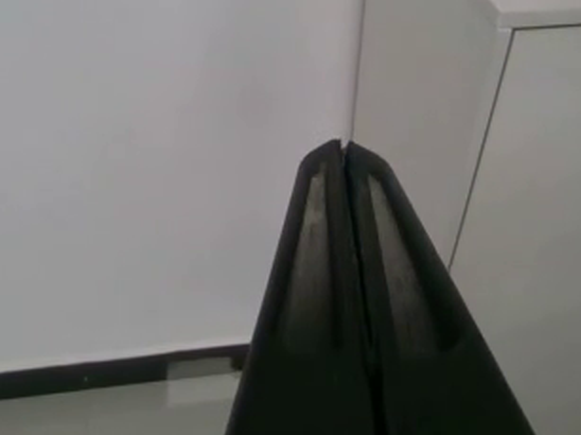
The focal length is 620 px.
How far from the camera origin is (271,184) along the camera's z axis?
2.814ft

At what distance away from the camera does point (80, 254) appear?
35.37 inches

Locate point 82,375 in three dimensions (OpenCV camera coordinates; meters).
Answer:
(-0.365, 0.276, 1.096)

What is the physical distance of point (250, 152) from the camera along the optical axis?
812mm

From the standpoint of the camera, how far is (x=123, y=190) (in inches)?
32.39

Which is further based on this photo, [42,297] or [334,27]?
[42,297]

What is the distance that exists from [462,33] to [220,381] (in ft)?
2.829

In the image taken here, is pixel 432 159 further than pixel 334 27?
No

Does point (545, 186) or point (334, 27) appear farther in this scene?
point (334, 27)

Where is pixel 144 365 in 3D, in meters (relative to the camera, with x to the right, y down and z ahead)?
(-0.258, 0.262, 1.107)

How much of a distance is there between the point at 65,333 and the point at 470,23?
2.773ft

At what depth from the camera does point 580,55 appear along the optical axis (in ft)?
1.305

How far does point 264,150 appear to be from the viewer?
81.3cm

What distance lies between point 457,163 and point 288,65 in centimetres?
31.3

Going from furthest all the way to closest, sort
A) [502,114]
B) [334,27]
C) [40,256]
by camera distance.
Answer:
[40,256] → [334,27] → [502,114]

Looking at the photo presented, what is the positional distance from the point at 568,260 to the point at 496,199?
0.119 m

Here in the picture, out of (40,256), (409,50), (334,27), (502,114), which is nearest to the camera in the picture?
(502,114)

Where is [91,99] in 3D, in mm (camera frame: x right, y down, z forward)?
(-232, -138, 715)

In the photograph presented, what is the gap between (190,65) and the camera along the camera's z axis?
2.310 ft

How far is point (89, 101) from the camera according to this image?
717 mm

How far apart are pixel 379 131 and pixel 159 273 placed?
0.448 meters

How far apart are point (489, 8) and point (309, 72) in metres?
0.363

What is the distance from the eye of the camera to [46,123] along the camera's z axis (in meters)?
0.731
